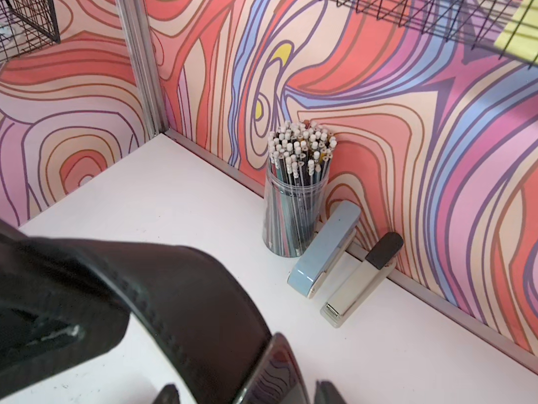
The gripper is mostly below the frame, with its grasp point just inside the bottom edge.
Considering the pencil cup located at (294, 203) and the strap located at (169, 283), the one nearest the gripper tips turns out to be the strap.
